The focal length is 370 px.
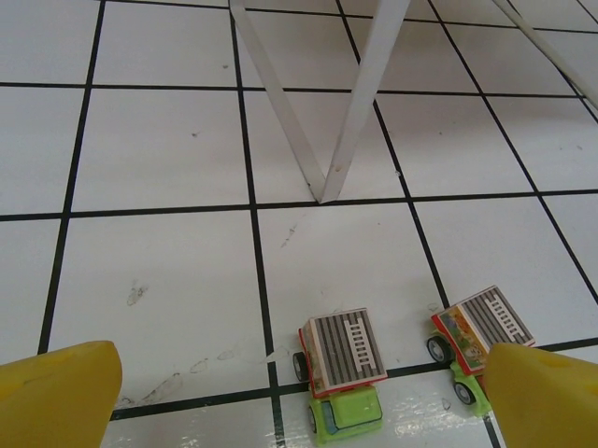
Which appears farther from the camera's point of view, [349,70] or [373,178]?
[349,70]

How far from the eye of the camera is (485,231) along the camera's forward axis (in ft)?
0.767

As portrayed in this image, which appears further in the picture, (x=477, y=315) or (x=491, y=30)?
(x=491, y=30)

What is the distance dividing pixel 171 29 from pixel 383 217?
0.219 metres

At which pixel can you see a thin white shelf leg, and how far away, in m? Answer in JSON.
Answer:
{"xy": [360, 102], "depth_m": 0.157}

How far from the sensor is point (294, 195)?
22.5 cm

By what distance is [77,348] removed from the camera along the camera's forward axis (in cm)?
8.4

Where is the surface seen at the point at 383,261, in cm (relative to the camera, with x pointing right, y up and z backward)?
(4.9, -2.0, -21.1)

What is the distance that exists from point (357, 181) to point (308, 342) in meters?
0.118

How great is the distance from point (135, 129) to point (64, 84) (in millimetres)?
62

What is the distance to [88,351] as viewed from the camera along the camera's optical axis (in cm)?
8.3

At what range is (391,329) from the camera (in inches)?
7.53

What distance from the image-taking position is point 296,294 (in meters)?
0.193

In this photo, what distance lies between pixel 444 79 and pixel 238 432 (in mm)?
299

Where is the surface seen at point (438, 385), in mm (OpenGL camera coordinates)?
(70, -79, -181)

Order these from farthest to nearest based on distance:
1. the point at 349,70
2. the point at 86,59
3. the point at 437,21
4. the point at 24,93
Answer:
1. the point at 437,21
2. the point at 349,70
3. the point at 86,59
4. the point at 24,93

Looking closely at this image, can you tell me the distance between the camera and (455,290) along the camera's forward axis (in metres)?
0.209

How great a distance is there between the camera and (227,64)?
27.4 cm
